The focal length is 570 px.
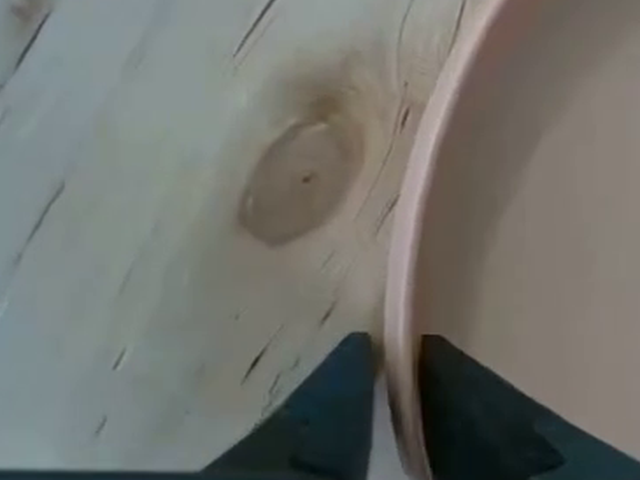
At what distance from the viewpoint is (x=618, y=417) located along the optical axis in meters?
0.13

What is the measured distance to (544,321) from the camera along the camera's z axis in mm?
125

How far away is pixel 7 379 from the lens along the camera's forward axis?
3.61 inches

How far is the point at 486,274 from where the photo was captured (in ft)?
0.39

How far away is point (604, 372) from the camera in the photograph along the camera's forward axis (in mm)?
132

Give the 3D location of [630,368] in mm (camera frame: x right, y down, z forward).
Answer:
(76, 32, 134)

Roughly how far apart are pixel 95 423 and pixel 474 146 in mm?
87

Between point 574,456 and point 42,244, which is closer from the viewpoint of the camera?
point 574,456

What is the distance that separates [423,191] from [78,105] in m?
0.06

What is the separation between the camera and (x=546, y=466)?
5.8cm

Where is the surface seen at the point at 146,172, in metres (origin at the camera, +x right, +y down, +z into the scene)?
(-0.029, -0.011, 0.096)

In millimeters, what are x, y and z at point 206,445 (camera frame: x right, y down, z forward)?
(-21, 37, 103)

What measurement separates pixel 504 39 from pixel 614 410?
91mm

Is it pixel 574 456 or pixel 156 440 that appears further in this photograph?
pixel 156 440

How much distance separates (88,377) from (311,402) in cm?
4.3

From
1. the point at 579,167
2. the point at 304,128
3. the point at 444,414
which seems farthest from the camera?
the point at 579,167

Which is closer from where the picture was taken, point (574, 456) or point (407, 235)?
point (574, 456)

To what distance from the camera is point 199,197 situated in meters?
0.10

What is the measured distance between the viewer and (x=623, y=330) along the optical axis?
0.13 metres

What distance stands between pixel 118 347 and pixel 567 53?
10.8 centimetres

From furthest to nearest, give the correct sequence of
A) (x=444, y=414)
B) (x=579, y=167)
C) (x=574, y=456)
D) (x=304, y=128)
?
1. (x=579, y=167)
2. (x=304, y=128)
3. (x=444, y=414)
4. (x=574, y=456)

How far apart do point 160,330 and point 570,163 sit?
0.309ft

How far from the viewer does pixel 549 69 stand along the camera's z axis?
0.12 m
